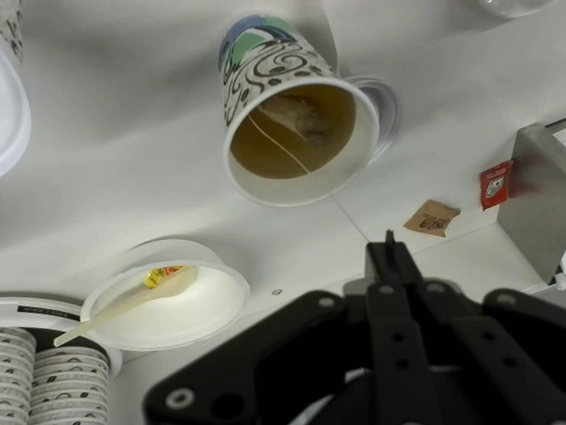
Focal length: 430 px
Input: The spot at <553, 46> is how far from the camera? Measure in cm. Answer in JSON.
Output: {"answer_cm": 38}
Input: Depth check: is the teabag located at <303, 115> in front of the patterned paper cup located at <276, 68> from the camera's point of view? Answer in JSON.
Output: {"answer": false}
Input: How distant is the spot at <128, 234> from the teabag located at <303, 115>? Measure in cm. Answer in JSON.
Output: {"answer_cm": 21}
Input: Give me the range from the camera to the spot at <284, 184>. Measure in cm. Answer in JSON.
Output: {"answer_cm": 27}
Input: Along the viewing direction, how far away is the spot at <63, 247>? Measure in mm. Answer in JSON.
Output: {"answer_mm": 404}
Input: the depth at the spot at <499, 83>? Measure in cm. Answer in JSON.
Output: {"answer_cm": 39}
